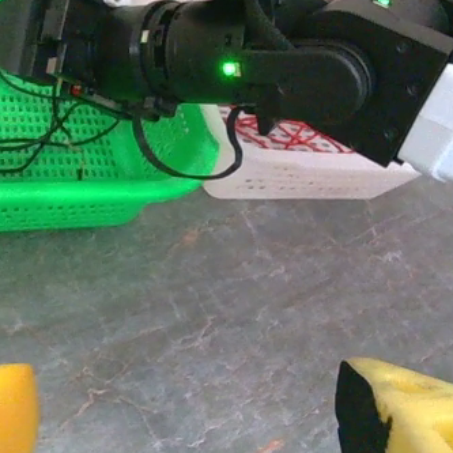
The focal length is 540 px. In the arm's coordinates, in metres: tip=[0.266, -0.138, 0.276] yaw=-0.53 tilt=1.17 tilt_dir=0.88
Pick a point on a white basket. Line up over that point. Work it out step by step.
White basket: pixel (305, 168)
Spot straight below the gripper: below the picture
Offset right in the picture: about 0.152 m
Offset up in the picture: about 0.228 m
Picture right, in the arm's axes = (cos(yaw), sin(yaw)) = (cos(-0.53), sin(-0.53)) = (0.863, -0.506)
Picture up, in the arm's axes = (-sin(yaw), cos(yaw)) = (0.506, 0.863)
Move = offset right * picture right + offset up * picture up = 0.152 * (0.863, -0.506) + 0.228 * (0.506, 0.863) = (0.247, 0.120) m
Target = tip + move = (0.266, -0.138) + (0.247, 0.120) = (0.513, -0.018) m
Distance to move = sqrt(0.247^2 + 0.120^2) = 0.275 m
Already lined up (within 0.02 m)? 0.275 >= 0.02, so no
